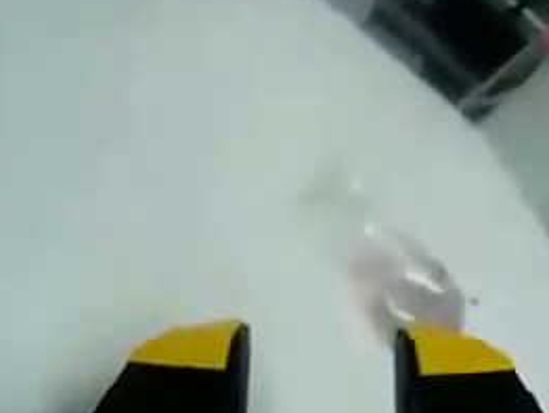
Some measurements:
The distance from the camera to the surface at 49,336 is 10.6 centimetres.
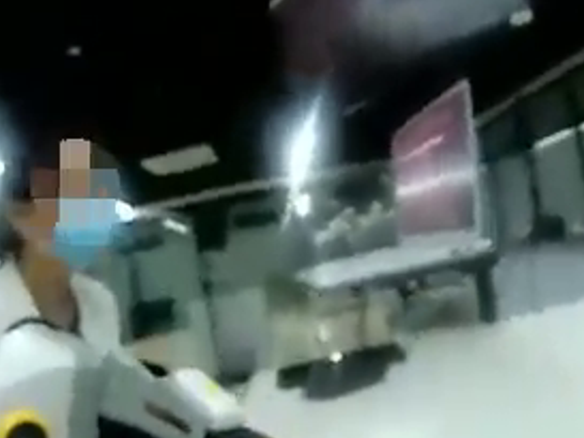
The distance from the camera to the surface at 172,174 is 427.8 centimetres.
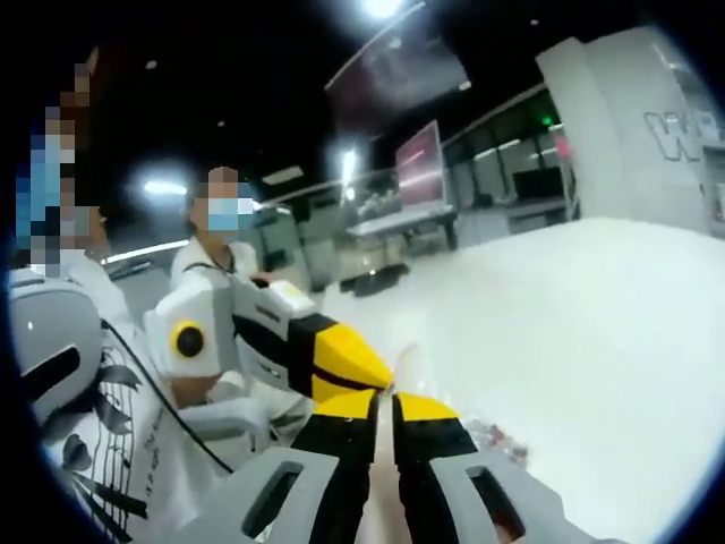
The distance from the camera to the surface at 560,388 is 13.7 centimetres.
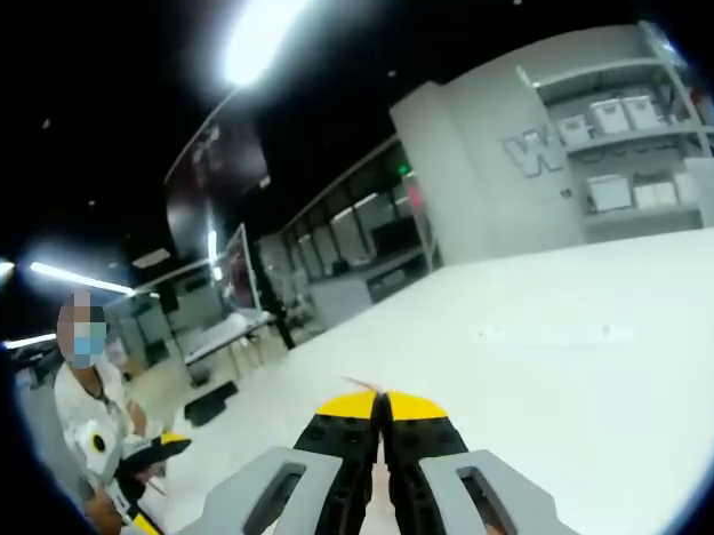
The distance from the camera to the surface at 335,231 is 442.6 centimetres.
